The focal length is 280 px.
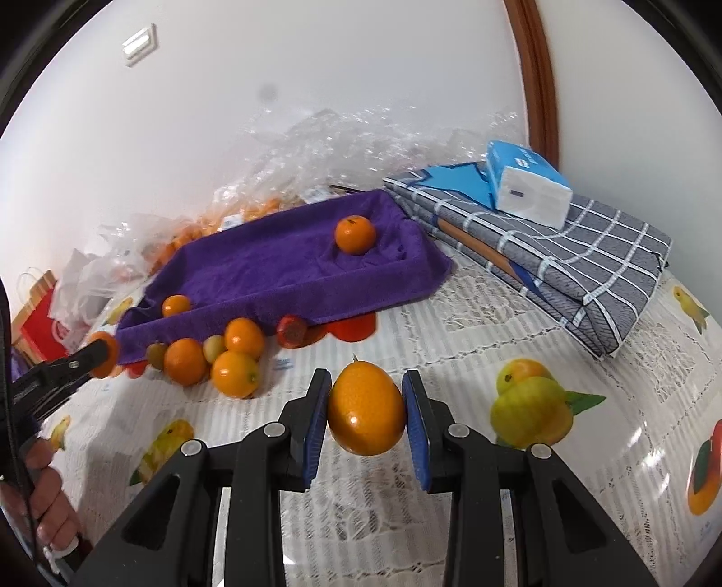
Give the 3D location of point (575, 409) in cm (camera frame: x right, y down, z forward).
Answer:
(12.1, 6.0, 11.9)

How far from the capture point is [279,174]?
1.449ft

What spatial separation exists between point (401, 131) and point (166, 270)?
1.475ft

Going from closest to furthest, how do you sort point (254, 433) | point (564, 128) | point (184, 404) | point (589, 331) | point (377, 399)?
point (254, 433) → point (377, 399) → point (589, 331) → point (184, 404) → point (564, 128)

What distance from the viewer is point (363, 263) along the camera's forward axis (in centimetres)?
26.3

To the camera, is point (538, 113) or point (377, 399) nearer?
point (377, 399)

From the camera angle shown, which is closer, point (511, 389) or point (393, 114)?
point (511, 389)

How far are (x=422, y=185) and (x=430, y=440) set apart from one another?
29.8cm

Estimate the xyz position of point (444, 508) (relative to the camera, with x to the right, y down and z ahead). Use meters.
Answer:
(0.036, 0.094, 0.101)

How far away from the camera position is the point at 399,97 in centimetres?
41.4

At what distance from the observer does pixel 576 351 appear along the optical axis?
151mm

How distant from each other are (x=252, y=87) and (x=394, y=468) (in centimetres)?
59.8

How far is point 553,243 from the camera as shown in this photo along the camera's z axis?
0.221 meters

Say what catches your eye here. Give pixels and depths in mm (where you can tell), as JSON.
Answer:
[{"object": "tissue pack", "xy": [528, 185], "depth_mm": 237}, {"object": "red bag", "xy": [43, 325]}, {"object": "folded grey checked cloth", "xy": [564, 271], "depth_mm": 156}, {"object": "counter", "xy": [451, 325], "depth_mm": 194}, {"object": "oval orange fruit", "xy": [367, 409], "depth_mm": 94}]

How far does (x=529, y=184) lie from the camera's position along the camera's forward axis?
235 millimetres

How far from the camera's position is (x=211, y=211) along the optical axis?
1.478ft

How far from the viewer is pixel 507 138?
45.9 cm

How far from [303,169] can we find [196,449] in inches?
18.59
